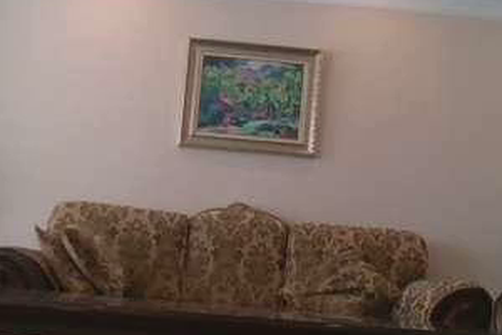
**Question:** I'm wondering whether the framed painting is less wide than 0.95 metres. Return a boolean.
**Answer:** True

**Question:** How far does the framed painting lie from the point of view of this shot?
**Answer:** ~3.76 metres.

